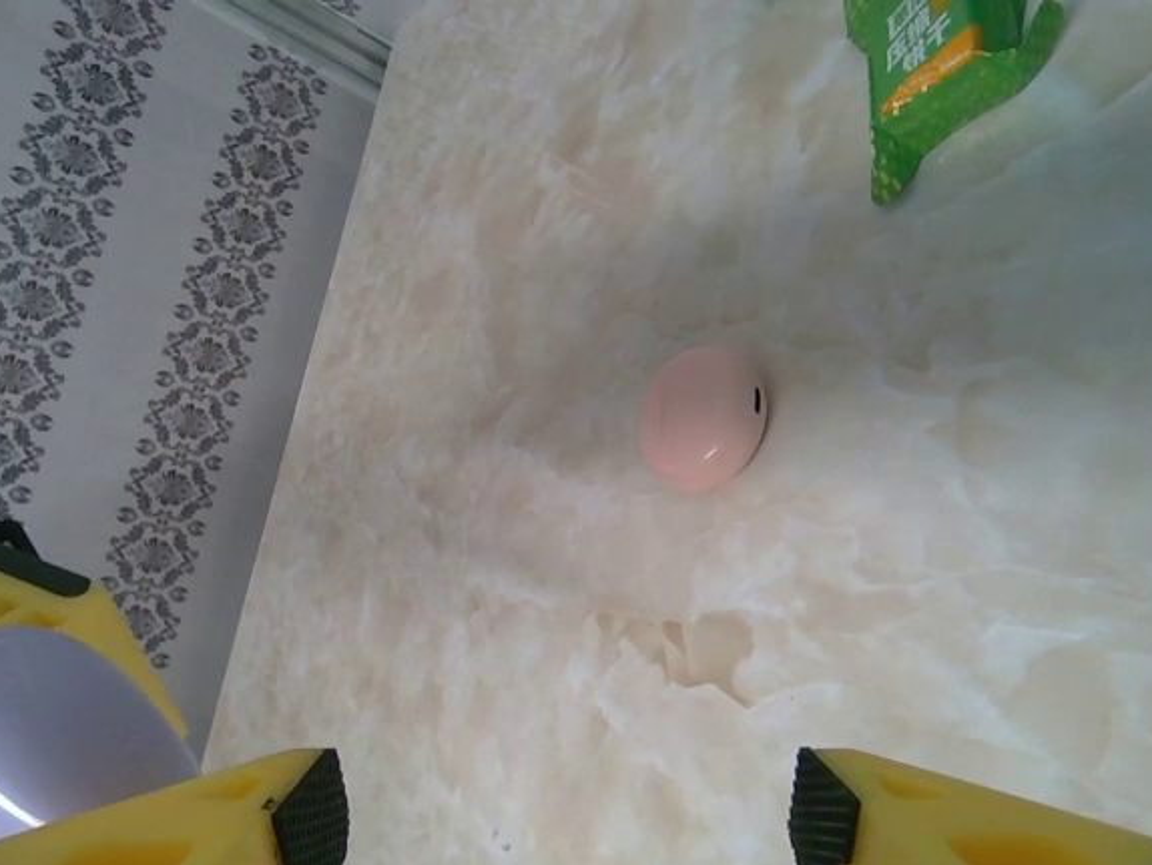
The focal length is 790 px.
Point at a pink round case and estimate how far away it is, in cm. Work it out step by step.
Pixel: (705, 416)
Opposite edges: (704, 348), (704, 490)
Span in pixels = 490 - 348 = 142 px
Physical span: about 4.7 cm
Distance = focal length * physical span / span in pixels = 790 * 4.7 / 142 = 26.1 cm
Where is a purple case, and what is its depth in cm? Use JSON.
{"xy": [25, 733], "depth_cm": 9.0}
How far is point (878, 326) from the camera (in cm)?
23.4
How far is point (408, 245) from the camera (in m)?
0.554
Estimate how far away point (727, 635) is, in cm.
25.2
